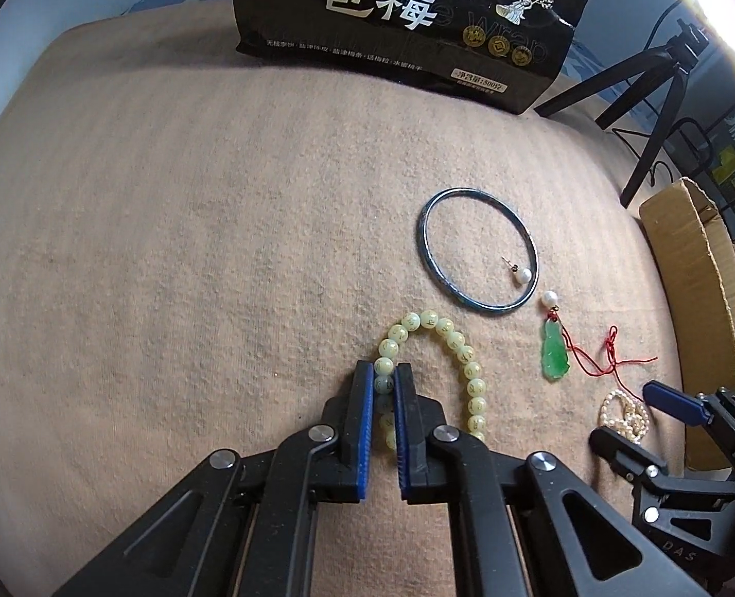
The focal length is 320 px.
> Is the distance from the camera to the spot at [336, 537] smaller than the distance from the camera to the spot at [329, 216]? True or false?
True
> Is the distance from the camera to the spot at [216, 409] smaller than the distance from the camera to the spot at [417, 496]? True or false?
False
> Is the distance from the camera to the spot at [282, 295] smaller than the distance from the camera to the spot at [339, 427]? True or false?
False
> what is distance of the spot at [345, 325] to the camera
0.125 m
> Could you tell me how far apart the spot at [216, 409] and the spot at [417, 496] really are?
0.078 m
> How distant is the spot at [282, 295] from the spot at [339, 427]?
0.059 m
